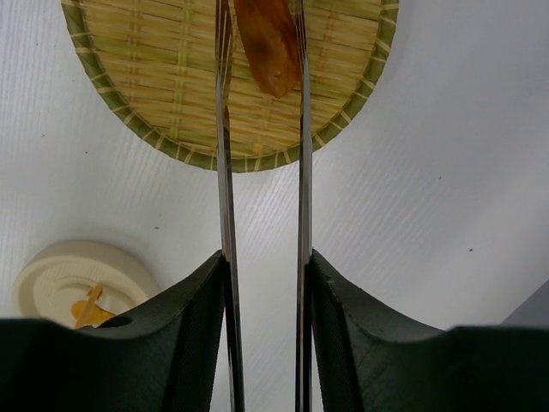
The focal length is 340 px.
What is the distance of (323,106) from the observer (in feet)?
0.673

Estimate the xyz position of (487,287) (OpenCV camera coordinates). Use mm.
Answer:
(190, 70, 296)

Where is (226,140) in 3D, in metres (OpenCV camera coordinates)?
(-0.031, -0.044, 0.214)

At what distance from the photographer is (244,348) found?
32.7cm

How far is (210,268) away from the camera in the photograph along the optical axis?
0.382 ft

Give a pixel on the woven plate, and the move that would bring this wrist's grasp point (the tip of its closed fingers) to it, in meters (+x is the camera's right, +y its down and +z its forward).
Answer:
(154, 103), offset (-0.069, -0.085, 0.055)

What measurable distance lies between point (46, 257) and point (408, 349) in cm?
28.8

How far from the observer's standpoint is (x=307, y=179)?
0.795 ft

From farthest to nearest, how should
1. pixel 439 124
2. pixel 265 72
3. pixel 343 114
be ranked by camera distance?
1. pixel 439 124
2. pixel 343 114
3. pixel 265 72

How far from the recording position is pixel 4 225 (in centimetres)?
25.9

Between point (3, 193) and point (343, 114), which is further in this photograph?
point (3, 193)

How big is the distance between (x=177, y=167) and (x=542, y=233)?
29.3cm

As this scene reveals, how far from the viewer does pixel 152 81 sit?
20.0cm

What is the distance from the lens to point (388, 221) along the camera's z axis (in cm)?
26.3

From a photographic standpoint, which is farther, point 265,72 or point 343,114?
point 343,114

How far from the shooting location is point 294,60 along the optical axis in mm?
180

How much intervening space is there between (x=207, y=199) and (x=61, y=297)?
0.151 meters

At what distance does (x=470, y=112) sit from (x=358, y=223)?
10.8 centimetres
